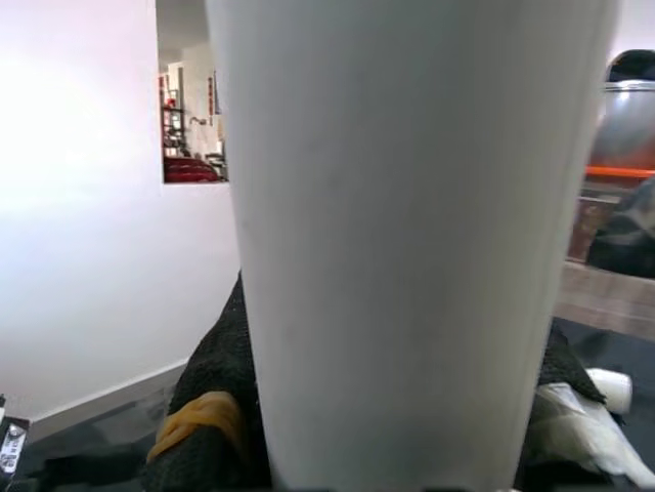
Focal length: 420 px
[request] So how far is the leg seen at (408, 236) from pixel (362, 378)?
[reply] 2.2 cm
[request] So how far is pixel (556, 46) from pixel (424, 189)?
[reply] 2.1 cm
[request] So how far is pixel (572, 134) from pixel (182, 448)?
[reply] 6.9 cm
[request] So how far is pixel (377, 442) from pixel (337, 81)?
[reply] 5.0 cm
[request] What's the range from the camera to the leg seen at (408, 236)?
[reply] 5.1 cm
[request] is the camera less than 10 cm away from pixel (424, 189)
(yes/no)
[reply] Yes
